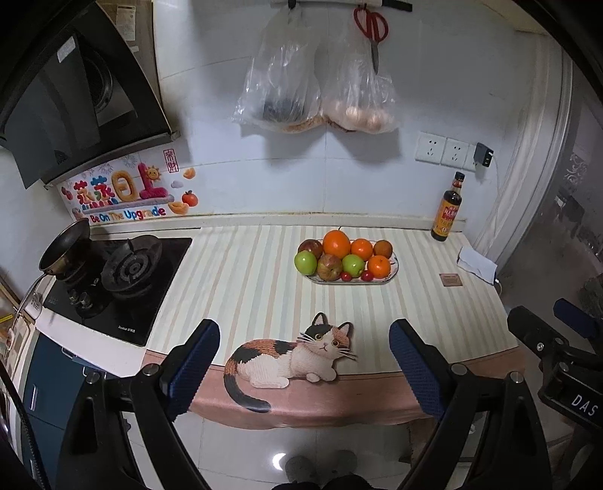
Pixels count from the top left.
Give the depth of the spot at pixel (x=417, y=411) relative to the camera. 0.375 m
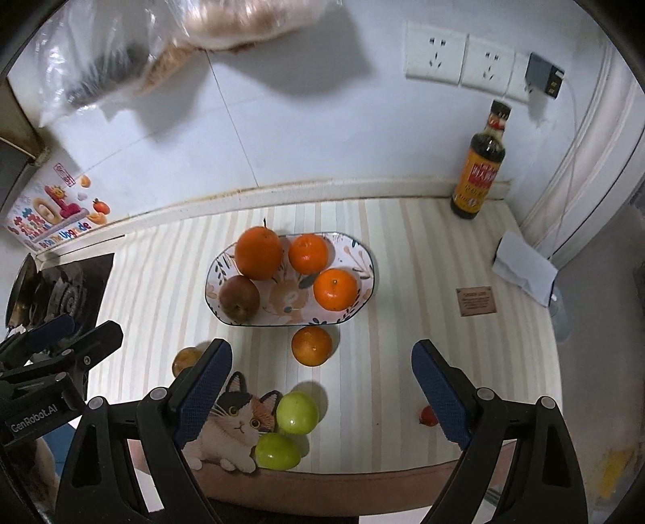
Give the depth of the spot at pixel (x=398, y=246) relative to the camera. 0.421 m
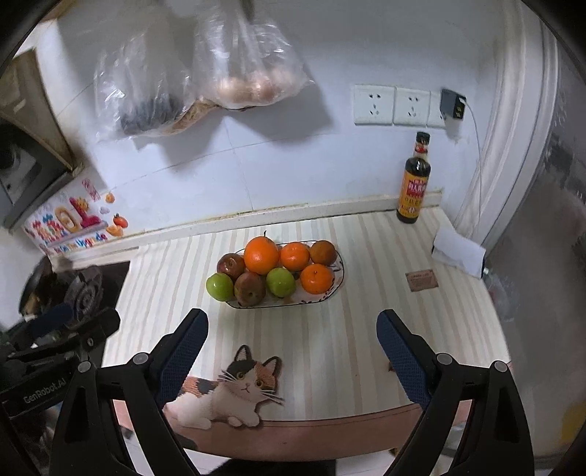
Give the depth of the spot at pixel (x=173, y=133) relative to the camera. 0.360 m
